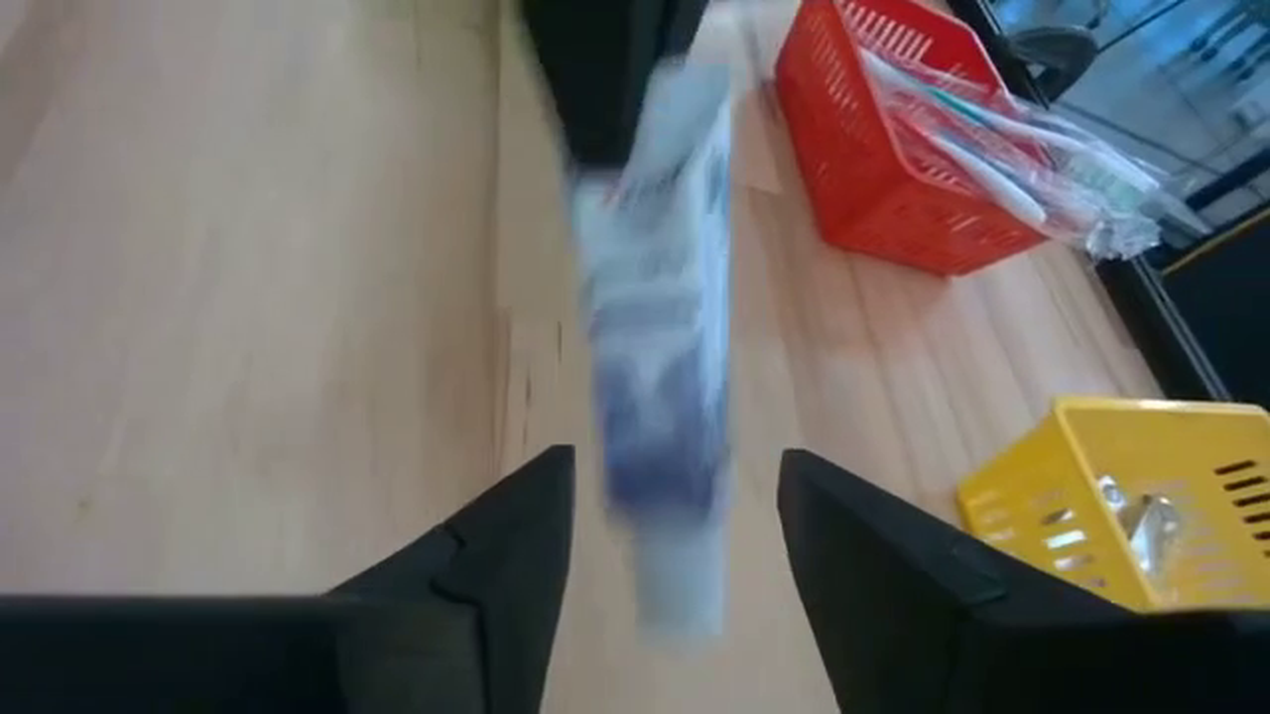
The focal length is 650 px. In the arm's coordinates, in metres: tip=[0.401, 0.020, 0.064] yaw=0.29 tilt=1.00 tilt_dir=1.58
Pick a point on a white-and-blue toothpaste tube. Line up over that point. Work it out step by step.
White-and-blue toothpaste tube: pixel (649, 209)
Spot straight below the gripper: (692, 470)
Gap right in the image ≈ -0.015 m
Gap up in the image ≈ 0.040 m
Image right, in the arm's axes = (cos(yaw), sin(yaw)) = (cos(0.29), sin(0.29)) = (0.958, 0.286)
Image up, in the arm's axes = (-sin(yaw), cos(yaw)) = (-0.286, 0.958)
Move = gap right × image right + gap up × image up = -0.015 × (0.958, 0.286) + 0.040 × (-0.286, 0.958) = (-0.026, 0.034) m
Goal = tip + move = (0.401, 0.020) + (-0.026, 0.034) = (0.375, 0.054) m
Distance to move = √((-0.026)² + 0.034²) = 0.043 m
Lined up before moving (within 0.02 m)? 0.043 ≥ 0.02, so no
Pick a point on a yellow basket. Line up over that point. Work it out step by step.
Yellow basket: pixel (1179, 449)
Spot straight below the gripper: (692, 470)
Gap right in the image ≈ 0.266 m
Gap up in the image ≈ 0.076 m
Image right, in the arm's axes = (cos(yaw), sin(yaw)) = (cos(0.29), sin(0.29)) = (0.958, 0.286)
Image up, in the arm's axes = (-sin(yaw), cos(yaw)) = (-0.286, 0.958)
Move = gap right × image right + gap up × image up = 0.266 × (0.958, 0.286) + 0.076 × (-0.286, 0.958) = (0.233, 0.149) m
Goal = tip + move = (0.401, 0.020) + (0.233, 0.149) = (0.634, 0.169) m
Distance to move = √(0.233² + 0.149²) = 0.277 m
Lined up before moving (within 0.02 m)? 0.277 ≥ 0.02, so no
